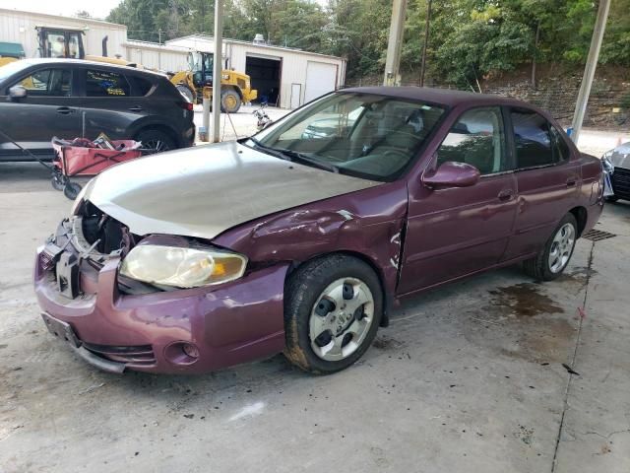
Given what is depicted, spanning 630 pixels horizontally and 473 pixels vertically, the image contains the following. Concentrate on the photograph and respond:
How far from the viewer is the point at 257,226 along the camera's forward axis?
8.03ft

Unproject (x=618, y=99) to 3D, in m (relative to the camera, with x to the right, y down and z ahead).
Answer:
(15.34, -6.94, 26.67)

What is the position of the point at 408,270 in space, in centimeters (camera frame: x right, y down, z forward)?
(56, 20, 315)

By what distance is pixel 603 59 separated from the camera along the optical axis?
28406 millimetres

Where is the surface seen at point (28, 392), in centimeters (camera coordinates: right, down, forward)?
(-139, 75, 255)

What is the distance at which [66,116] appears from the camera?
6.89 metres

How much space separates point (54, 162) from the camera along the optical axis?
6.28 metres

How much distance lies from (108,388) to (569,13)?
33.1m

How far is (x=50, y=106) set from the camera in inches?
268

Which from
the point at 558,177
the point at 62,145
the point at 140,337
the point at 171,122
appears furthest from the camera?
the point at 171,122

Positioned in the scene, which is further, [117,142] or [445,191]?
[117,142]

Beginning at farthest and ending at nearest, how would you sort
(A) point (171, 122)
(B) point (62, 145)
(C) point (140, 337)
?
(A) point (171, 122)
(B) point (62, 145)
(C) point (140, 337)

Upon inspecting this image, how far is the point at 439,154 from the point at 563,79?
103ft

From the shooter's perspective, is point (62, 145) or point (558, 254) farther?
point (62, 145)

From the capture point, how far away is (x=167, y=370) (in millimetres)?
2400

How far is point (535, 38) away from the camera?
30.7 meters

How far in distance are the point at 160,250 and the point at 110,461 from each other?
897 millimetres

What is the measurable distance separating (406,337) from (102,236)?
6.41 ft

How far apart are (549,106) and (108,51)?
23220 millimetres

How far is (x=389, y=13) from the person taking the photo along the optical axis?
39094 millimetres

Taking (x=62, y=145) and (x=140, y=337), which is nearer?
(x=140, y=337)

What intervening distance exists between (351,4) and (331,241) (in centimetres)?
4514

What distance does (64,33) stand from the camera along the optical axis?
65.1 ft
